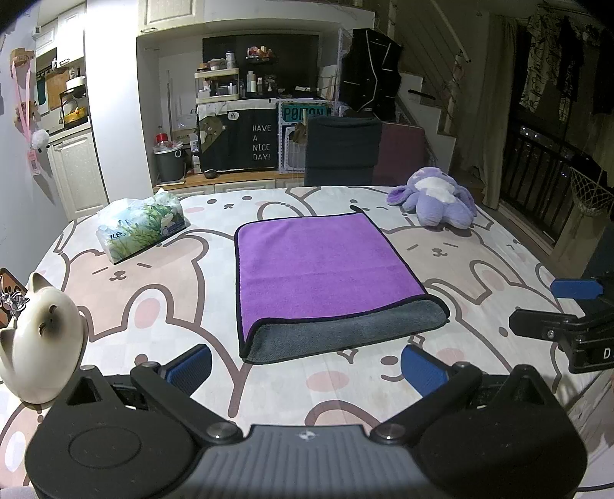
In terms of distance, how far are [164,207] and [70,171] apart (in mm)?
2161

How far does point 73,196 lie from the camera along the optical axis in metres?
1.79

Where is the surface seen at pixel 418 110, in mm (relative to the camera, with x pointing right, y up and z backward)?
(923, 1395, -1931)

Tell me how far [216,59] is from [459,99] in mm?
2069

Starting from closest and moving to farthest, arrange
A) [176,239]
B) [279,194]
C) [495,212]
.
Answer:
1. [176,239]
2. [279,194]
3. [495,212]

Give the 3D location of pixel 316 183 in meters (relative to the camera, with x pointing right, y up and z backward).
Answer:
(0.053, 0.479, -1.366)

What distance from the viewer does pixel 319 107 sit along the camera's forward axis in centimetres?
187.9

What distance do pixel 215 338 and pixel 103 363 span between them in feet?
0.56

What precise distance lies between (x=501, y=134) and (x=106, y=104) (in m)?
3.61

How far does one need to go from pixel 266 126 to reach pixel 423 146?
123.8 cm

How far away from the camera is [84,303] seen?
1.267 ft

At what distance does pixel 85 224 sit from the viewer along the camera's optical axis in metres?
0.58

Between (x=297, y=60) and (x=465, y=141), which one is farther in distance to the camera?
(x=465, y=141)

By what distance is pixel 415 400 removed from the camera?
30.5cm

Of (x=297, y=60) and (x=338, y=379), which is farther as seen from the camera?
(x=297, y=60)

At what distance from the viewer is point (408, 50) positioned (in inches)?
63.25

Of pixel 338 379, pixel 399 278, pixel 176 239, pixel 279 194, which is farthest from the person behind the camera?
pixel 279 194

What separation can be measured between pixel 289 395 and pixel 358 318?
143 mm

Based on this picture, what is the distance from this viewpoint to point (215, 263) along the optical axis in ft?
1.58

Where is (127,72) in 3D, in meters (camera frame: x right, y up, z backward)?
(-1.258, 1.462, -1.312)

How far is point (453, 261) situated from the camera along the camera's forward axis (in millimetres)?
522

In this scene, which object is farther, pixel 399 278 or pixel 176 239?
pixel 176 239

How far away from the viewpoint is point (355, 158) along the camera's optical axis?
1321mm
